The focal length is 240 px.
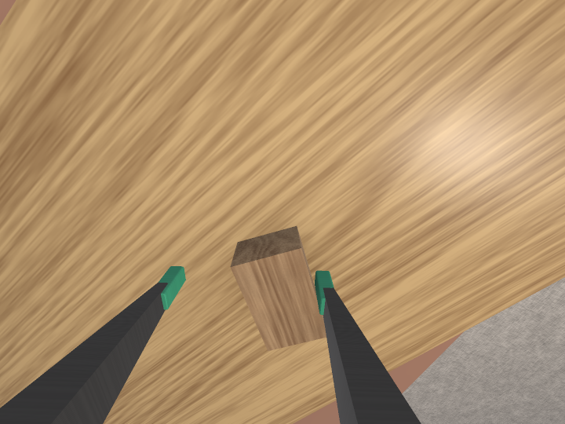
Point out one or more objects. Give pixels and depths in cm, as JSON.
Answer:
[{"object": "block", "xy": [278, 288], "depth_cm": 13.7}]

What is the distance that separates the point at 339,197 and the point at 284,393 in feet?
0.624

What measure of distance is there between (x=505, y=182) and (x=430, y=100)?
0.242 feet

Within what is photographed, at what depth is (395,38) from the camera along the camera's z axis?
4.58 inches

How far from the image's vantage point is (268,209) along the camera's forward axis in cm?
14.8

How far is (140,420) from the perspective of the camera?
22.4 cm

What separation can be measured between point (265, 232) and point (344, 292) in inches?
2.97

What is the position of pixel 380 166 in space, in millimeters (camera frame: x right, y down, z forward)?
(58, -27, 140)

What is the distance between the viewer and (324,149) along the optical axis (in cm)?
13.5

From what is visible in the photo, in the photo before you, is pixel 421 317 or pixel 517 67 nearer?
pixel 517 67

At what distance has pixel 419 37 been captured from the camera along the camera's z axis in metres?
0.117

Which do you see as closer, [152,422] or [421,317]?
[421,317]

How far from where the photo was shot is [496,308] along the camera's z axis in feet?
0.608

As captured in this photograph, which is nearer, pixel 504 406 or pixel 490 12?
pixel 490 12

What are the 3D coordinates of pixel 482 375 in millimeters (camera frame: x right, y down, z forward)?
(1097, 895, 1303)

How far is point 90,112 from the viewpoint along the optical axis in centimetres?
12.4

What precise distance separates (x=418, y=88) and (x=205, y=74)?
11.0 cm

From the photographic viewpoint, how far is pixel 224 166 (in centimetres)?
13.7
